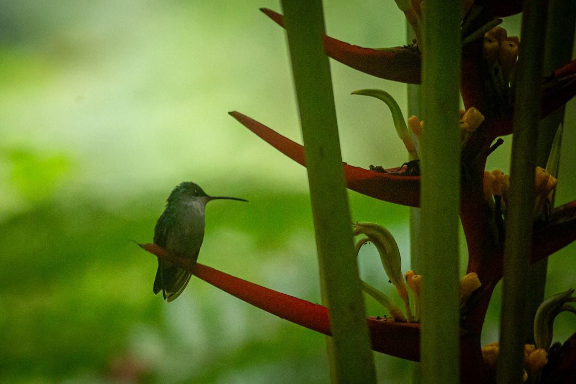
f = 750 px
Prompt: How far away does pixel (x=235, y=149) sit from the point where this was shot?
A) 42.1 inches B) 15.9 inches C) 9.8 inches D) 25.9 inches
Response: D

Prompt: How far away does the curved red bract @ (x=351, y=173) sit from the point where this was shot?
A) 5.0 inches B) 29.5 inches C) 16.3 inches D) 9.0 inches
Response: C

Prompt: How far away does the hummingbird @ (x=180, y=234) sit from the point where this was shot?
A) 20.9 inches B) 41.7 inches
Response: A

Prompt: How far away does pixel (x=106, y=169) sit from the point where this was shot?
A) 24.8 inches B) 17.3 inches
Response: A

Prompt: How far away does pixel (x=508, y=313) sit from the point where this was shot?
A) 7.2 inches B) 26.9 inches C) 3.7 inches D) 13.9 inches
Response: D

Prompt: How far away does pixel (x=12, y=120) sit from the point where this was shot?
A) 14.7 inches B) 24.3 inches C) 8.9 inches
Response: B

